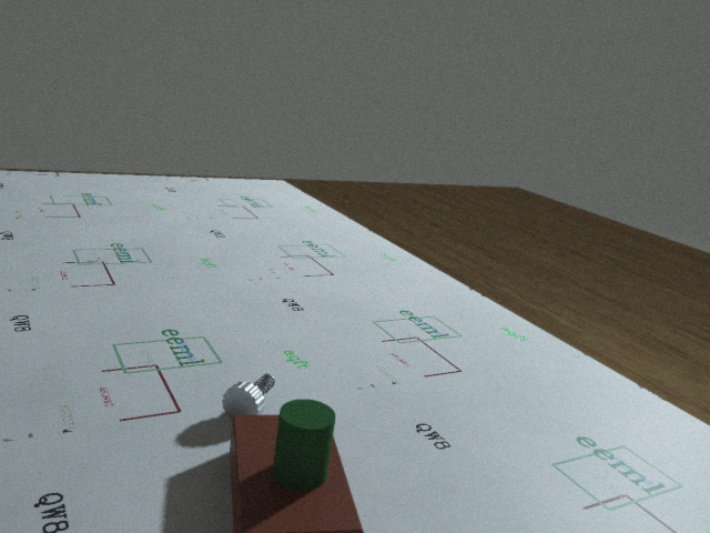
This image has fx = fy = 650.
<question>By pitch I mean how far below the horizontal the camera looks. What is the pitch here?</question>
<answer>18°.</answer>
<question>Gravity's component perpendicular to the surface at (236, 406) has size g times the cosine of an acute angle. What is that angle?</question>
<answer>90°.</answer>
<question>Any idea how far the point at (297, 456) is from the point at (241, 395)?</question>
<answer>0.08 m.</answer>
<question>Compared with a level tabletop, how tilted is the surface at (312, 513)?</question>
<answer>0°.</answer>
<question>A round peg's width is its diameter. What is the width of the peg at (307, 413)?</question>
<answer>0.02 m.</answer>
